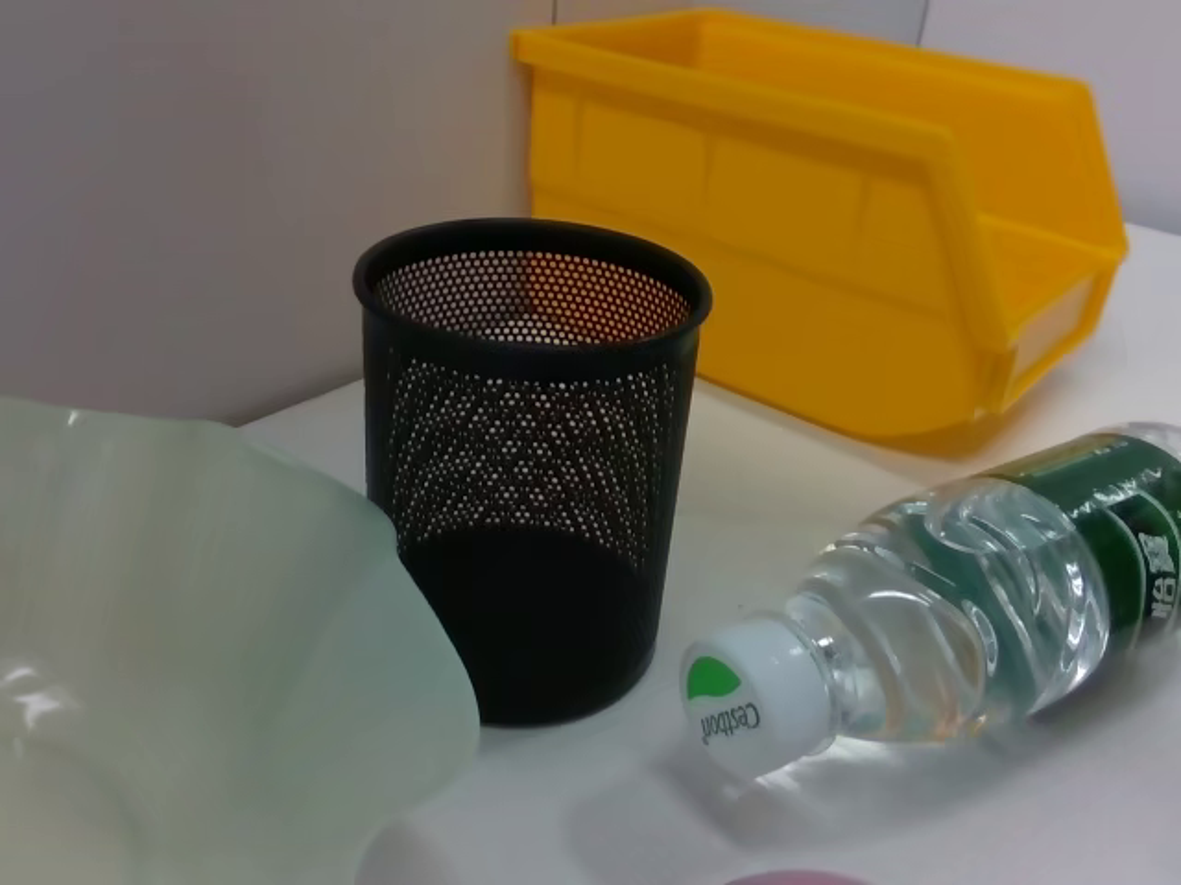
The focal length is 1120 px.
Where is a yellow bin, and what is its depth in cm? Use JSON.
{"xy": [895, 212], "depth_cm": 37.0}
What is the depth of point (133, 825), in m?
0.239
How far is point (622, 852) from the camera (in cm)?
24.7
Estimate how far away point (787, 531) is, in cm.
36.5
